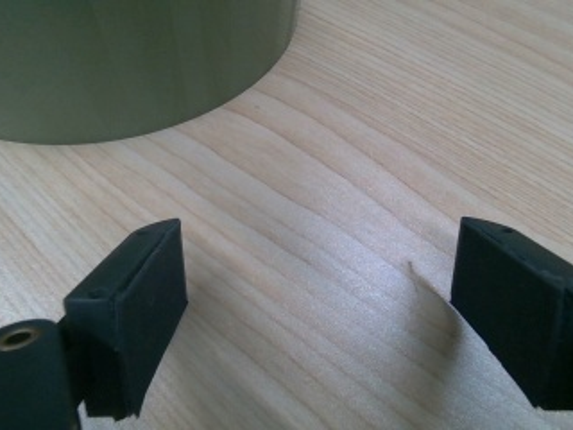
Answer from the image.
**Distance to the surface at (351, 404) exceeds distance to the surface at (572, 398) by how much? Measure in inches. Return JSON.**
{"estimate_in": 1}

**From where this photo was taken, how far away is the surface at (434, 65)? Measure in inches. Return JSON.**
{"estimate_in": 6}

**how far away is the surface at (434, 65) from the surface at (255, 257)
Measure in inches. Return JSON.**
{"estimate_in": 4}

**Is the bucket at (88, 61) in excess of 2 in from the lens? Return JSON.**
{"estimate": true}

